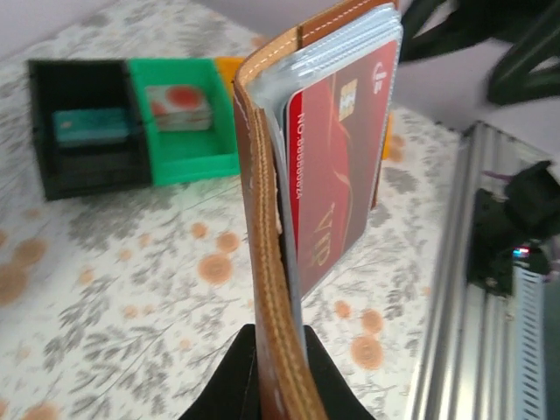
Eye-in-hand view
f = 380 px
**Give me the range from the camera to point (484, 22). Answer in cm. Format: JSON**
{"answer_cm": 19.6}

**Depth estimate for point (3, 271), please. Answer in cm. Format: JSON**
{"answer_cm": 38.5}

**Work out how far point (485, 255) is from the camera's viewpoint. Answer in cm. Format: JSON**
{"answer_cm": 57.0}

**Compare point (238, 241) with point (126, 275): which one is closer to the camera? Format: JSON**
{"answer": "point (126, 275)"}

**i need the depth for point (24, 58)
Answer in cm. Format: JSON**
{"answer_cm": 56.1}

